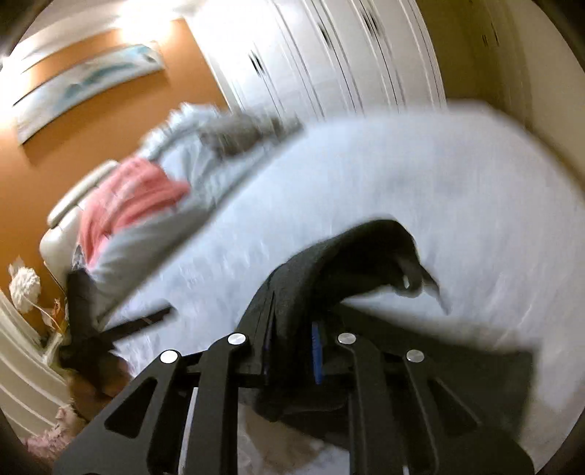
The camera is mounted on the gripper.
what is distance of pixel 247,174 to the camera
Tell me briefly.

The z-distance from the camera to pixel 247,174 is 39.6 in.

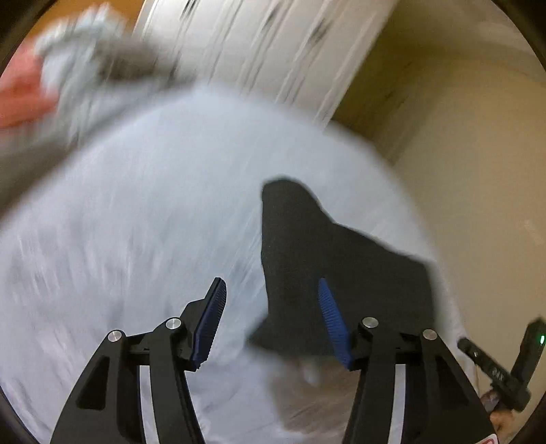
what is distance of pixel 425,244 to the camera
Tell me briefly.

The z-distance from the camera to pixel 425,244 is 25.8 in.

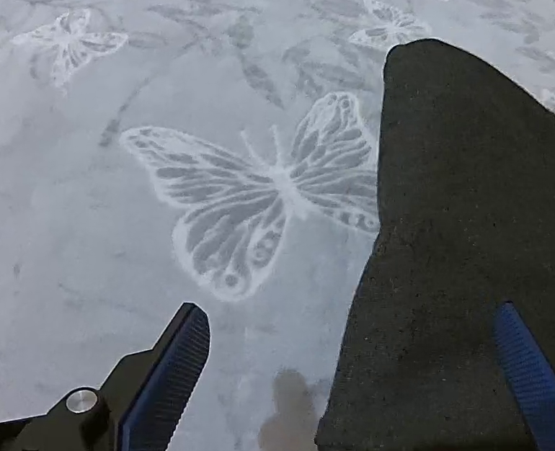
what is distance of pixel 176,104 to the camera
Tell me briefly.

The z-distance from the camera to pixel 176,104 is 8.9 in.

